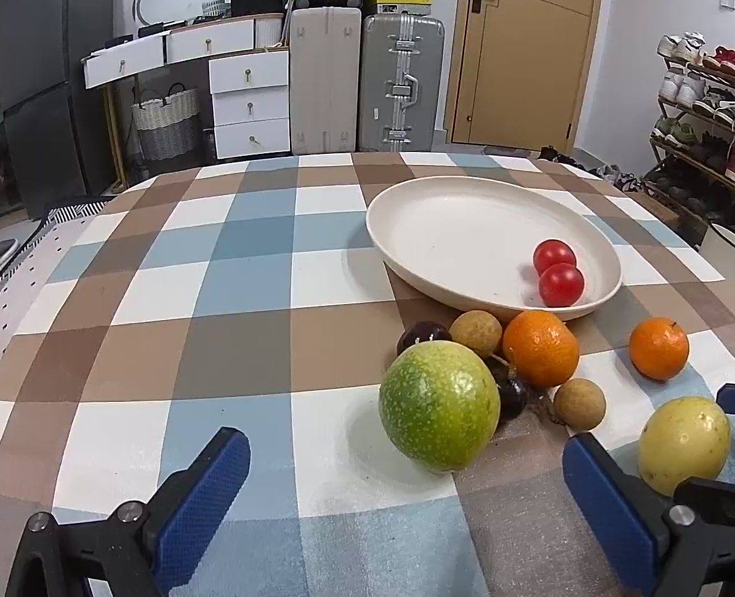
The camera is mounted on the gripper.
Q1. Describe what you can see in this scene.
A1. A table with a checked tablecloth holds a pale plate and a mix of fruit and vegetables, seen between dark gripper jaws with blue pads. Two small red tomatoes sit on the plate, while the other produce is grouped beside it. Behind the table are white drawers, two suitcases, a wooden door and a shoe rack.

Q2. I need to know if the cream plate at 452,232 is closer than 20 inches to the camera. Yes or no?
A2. Yes.

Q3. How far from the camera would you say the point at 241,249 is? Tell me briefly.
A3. That's 13.2 inches.

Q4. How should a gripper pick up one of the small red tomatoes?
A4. Gently, with a light grip.

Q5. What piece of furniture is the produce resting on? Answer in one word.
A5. Table

